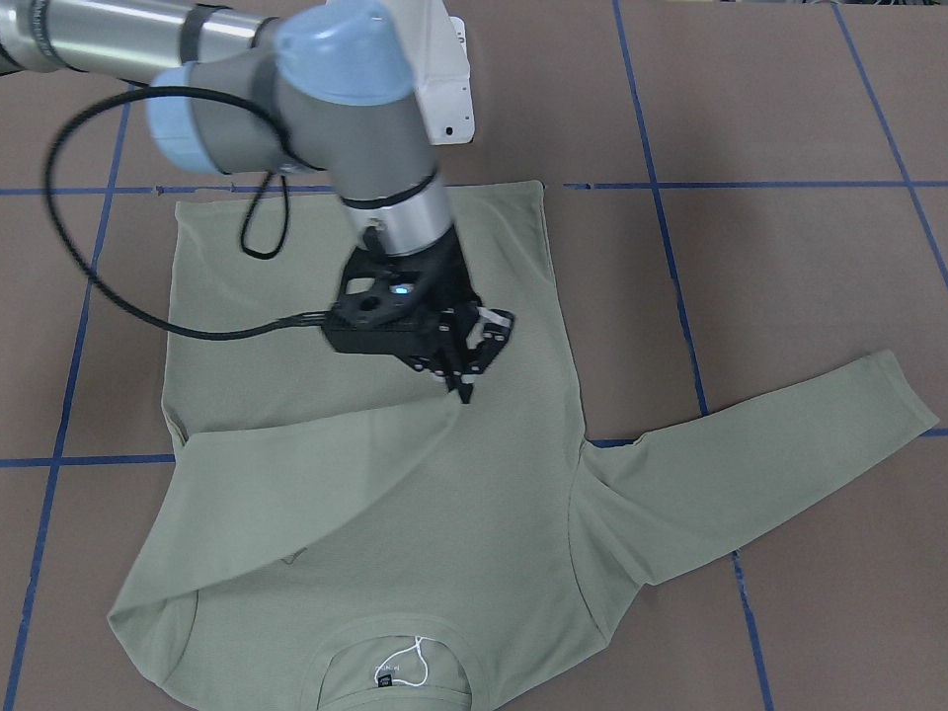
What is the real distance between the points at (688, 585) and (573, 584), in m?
0.14
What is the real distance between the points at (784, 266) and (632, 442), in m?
0.37
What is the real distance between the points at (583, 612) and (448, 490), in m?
0.20
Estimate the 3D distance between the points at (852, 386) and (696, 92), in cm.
53.9
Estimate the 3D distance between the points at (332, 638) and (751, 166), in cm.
91.0
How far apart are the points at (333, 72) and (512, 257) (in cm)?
58.1
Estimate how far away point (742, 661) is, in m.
0.75
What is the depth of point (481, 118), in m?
1.06
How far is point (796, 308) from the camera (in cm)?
94.7
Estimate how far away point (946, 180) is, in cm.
106.3
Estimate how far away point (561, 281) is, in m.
0.95
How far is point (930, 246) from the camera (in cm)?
100.9
